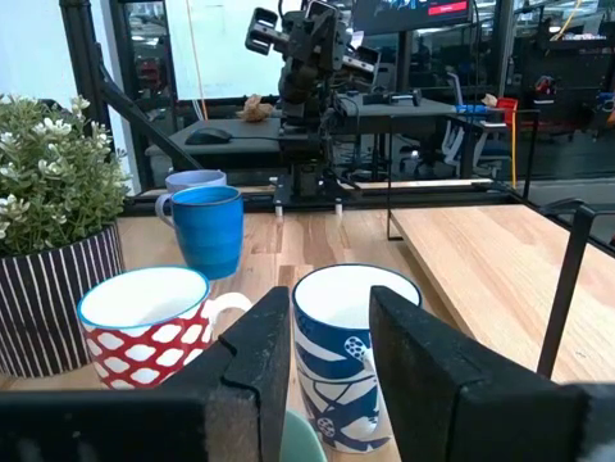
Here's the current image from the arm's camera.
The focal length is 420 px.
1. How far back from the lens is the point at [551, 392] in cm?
The point at [551, 392] sits about 4.4 centimetres away.
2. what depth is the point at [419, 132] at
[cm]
Close to 102.1 centimetres.
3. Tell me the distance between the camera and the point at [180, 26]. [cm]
I'd estimate 298.2 centimetres.
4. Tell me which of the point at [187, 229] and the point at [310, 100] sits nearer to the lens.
The point at [187, 229] is the nearer one.
